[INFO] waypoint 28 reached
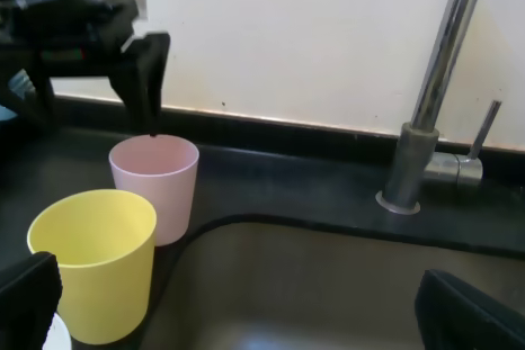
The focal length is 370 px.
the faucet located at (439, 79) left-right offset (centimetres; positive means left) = -19
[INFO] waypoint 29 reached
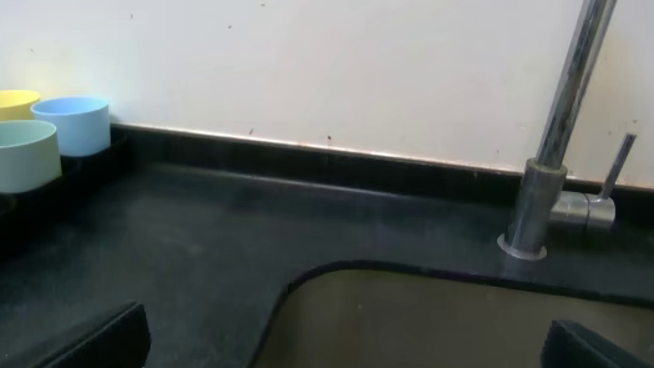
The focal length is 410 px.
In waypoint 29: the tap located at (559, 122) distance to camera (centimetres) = 36
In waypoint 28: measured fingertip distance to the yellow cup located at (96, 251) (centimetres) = 21
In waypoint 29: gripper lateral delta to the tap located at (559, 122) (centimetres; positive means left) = -18
